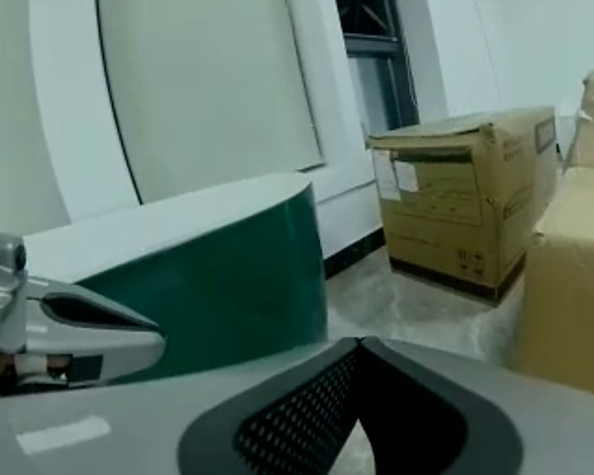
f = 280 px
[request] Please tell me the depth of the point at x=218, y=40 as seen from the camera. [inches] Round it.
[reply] 36 inches
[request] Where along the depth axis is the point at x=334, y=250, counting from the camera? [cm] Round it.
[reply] 118 centimeters
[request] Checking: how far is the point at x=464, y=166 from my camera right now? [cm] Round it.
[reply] 60 centimeters
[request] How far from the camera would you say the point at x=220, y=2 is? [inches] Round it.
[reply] 35 inches
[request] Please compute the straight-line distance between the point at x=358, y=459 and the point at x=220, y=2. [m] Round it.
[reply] 1.46 meters
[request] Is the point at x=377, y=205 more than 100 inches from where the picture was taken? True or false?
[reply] false
